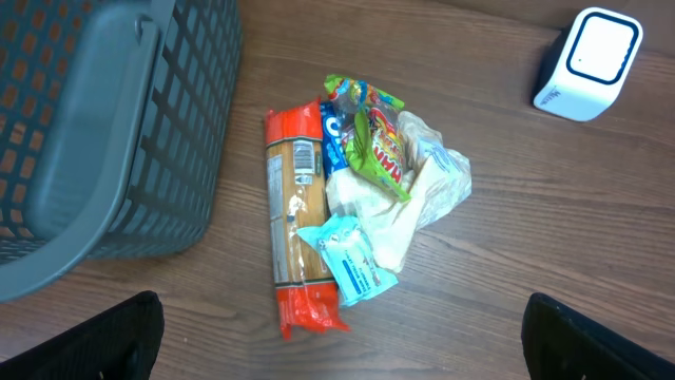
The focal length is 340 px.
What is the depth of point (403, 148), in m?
0.441
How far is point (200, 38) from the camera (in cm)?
32.1
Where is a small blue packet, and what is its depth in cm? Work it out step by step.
Location: (339, 239)
Opposite edges: (326, 222), (372, 297)
Span in the image = sqrt((372 - 326)^2 + (297 - 222)^2) = 88 px
Physical span: about 10.4 cm
Distance from the camera = focal length * physical span / span in the image = 340 * 10.4 / 88 = 40.2 cm
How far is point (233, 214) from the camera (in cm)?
46.5
